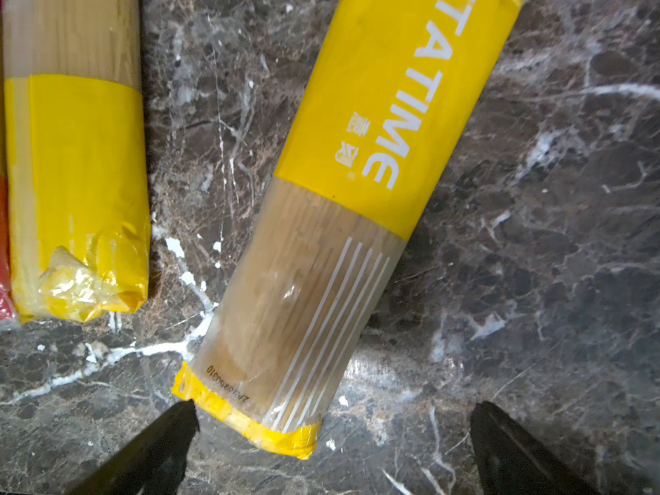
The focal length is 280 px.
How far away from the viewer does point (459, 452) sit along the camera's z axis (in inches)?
6.02

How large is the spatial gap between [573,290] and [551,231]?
31 mm

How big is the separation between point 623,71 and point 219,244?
0.232 meters

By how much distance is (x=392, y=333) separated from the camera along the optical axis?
15.8cm

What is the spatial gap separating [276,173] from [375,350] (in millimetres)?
108

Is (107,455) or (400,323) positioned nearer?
(400,323)

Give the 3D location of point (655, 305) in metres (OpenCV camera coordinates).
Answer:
(0.166, 0.027, 0.139)

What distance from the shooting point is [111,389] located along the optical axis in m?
0.183

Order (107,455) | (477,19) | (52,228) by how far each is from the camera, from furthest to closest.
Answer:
1. (107,455)
2. (52,228)
3. (477,19)

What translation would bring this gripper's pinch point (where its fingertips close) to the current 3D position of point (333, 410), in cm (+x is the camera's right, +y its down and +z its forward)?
(0.2, 3.8, 7.0)

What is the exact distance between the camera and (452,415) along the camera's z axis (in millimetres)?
153

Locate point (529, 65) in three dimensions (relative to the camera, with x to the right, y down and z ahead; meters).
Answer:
(0.104, -0.089, 0.146)

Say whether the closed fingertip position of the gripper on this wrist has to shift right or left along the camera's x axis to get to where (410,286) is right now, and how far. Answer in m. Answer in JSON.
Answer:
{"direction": "right", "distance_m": 0.046}

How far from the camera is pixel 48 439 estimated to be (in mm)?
190

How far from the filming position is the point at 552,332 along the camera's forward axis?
0.478ft

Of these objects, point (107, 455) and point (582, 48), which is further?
point (107, 455)

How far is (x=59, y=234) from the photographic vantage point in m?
0.153

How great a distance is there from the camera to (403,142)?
0.417 ft

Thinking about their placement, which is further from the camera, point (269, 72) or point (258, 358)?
point (269, 72)

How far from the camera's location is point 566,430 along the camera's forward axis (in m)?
0.145

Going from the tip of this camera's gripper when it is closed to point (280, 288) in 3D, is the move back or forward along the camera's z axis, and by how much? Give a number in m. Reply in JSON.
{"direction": "forward", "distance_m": 0.041}

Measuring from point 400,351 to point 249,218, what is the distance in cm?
11.5

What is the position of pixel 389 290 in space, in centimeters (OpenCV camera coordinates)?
(3.4, 2.3, 15.7)

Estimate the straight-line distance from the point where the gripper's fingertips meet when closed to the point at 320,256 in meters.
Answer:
0.062

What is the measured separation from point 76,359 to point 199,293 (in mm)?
100

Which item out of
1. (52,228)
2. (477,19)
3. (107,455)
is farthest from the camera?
(107,455)

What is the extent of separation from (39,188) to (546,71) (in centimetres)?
27.5
